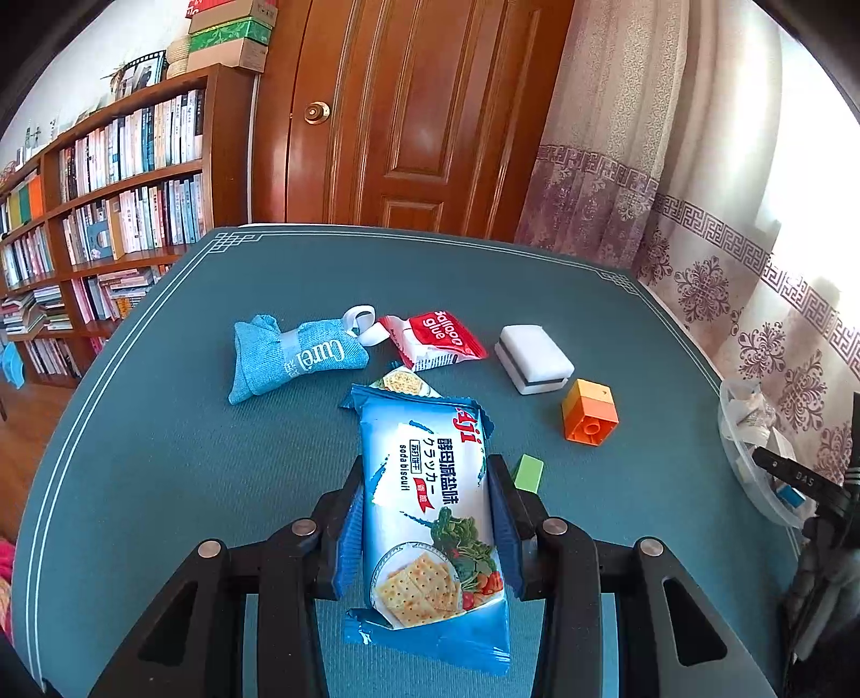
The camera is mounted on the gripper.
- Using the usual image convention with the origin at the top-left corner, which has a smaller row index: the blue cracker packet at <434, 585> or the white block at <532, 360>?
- The white block.
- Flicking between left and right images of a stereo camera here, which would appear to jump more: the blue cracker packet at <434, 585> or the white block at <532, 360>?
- The blue cracker packet.
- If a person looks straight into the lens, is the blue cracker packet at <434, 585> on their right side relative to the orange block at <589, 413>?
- Yes.
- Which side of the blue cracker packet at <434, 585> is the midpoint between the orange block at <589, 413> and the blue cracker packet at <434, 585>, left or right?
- Right.
